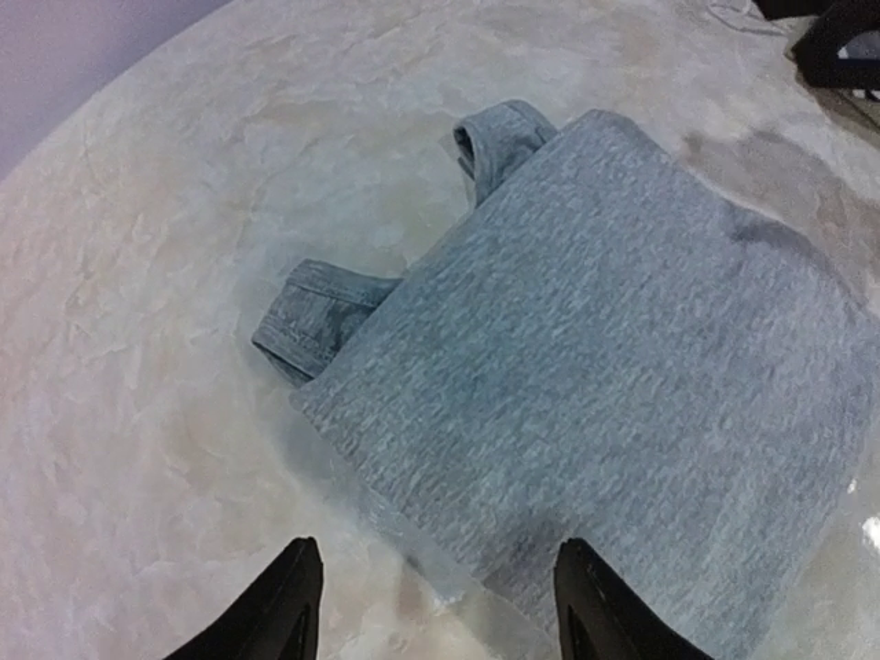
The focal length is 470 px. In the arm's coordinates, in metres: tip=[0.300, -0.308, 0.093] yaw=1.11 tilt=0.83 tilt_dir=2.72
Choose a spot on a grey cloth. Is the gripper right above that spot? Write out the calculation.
Grey cloth: pixel (622, 363)
Where the gripper would land: (447, 543)
Gap right in the image ≈ 0.073 m
Gap up in the image ≈ 0.069 m
Image right, in the arm's axes = (cos(yaw), sin(yaw)) = (cos(1.11), sin(1.11)) = (0.445, 0.896)
Image up, in the arm's axes = (-sin(yaw), cos(yaw)) = (-0.896, 0.445)
Move = gap right * image right + gap up * image up = 0.073 * (0.445, 0.896) + 0.069 * (-0.896, 0.445) = (-0.029, 0.096) m
Goal = tip + move = (0.300, -0.308) + (-0.029, 0.096) = (0.271, -0.212) m
Distance to move = sqrt((-0.029)^2 + 0.096^2) = 0.100 m
Lined up (within 0.02 m)? 0.100 >= 0.02, so no
